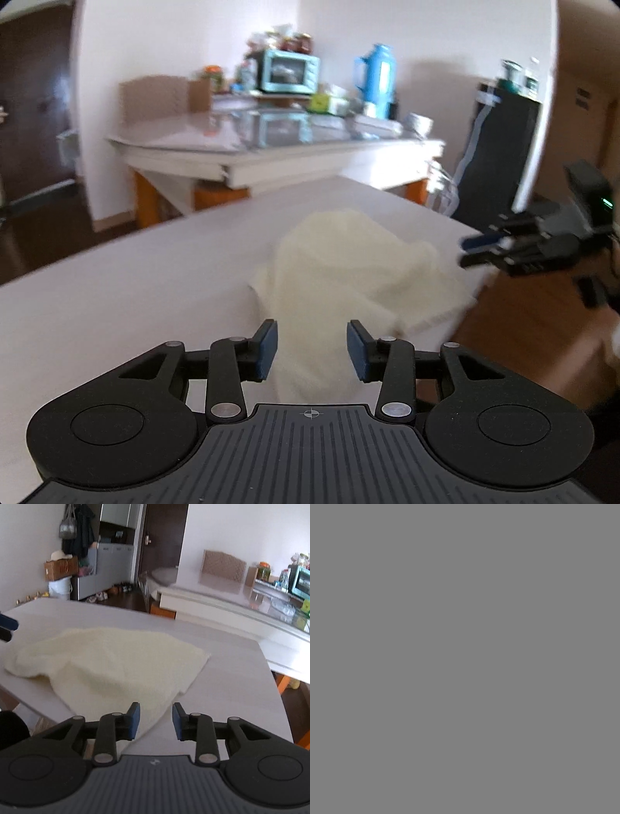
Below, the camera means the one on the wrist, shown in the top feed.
Hey, which is nearer the camera, the point at (300, 127) or the towel located at (349, 271)?
=> The towel located at (349, 271)
distance from camera to the point at (485, 373)? (in inches)
=> 2.9 in
Between the towel located at (349, 271) and the point at (286, 206), what's the distance? (in inches)
=> 8.5 in
Between the point at (286, 206) and the point at (486, 246), which is further from where the shot was taken?
=> The point at (286, 206)
Where along the depth axis is the point at (207, 278), counting from the camera? (in inches)
=> 12.0 in
